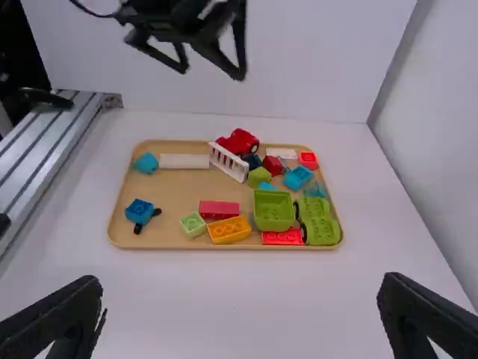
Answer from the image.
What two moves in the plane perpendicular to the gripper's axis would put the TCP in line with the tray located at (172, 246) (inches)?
left by 4.1 in, down by 8.1 in

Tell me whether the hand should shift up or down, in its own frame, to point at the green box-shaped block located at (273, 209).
down

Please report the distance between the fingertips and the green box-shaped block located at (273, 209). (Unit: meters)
0.397 m

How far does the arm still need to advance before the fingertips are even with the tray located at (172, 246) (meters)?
0.285 m

